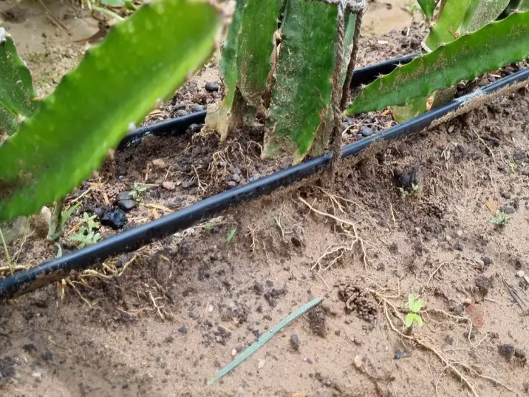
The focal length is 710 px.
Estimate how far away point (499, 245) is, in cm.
65.5
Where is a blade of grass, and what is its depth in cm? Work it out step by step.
Pixel: (264, 338)
Edge pixels: (207, 383), (321, 297)
Apparent span = √((321 - 207)² + (383 - 297)²) = 143 px
Real span ≈ 11.0 cm
Depth = focal length · real span / apparent span = 710 · 11.0 / 143 = 54.6 cm
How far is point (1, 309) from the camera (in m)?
0.51
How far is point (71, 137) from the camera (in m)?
0.44
